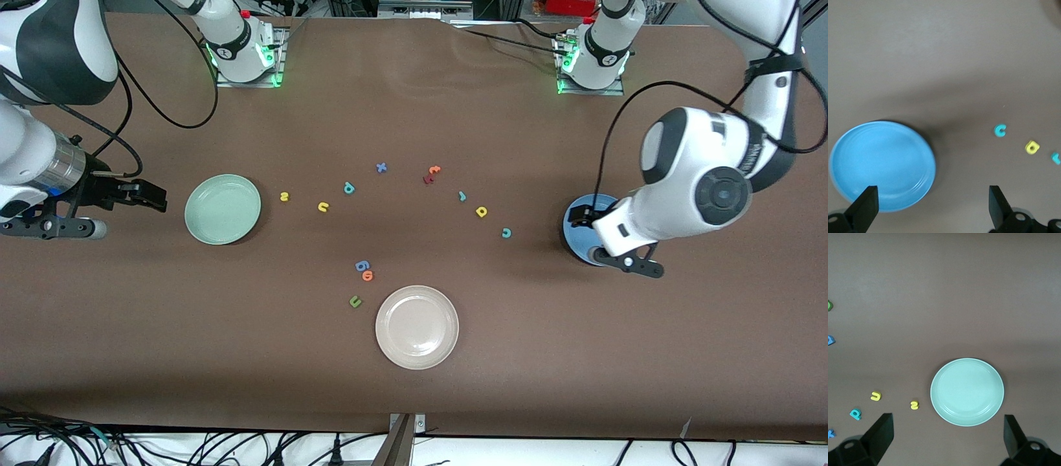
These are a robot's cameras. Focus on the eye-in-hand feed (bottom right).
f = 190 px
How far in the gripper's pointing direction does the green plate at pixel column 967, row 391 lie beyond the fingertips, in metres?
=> 0.351 metres
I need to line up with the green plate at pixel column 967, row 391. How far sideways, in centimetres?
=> 2.8 centimetres to the right
